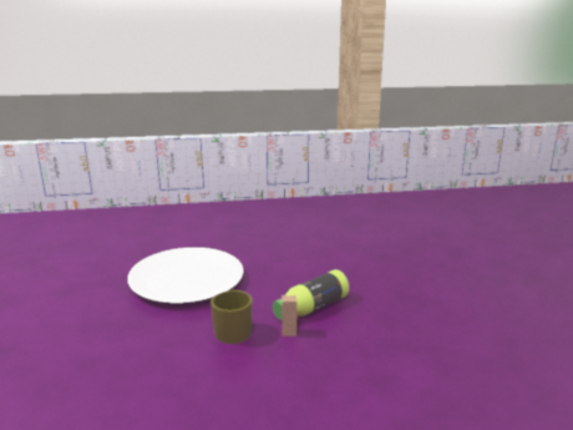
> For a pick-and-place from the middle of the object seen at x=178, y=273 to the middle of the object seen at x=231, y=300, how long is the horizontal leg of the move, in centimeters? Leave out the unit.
19
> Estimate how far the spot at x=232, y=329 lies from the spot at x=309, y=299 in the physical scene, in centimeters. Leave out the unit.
14
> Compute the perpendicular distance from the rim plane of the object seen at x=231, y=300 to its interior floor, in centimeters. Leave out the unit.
5
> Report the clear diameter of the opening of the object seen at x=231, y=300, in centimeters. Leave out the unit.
5
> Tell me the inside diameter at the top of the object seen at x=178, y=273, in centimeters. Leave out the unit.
19
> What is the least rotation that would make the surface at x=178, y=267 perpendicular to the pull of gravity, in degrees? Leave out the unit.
2
